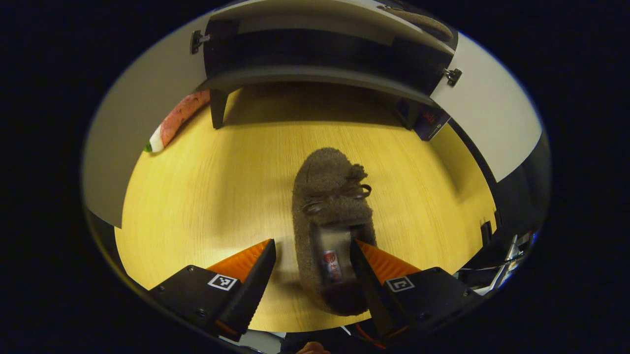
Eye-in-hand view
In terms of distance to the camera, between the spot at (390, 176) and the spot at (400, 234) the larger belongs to the spot at (390, 176).
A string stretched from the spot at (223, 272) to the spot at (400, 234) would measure 0.199 m.
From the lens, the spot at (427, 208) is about 0.202 m away.
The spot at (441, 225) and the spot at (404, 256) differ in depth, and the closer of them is the spot at (404, 256).
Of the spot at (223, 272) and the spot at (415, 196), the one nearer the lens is the spot at (223, 272).
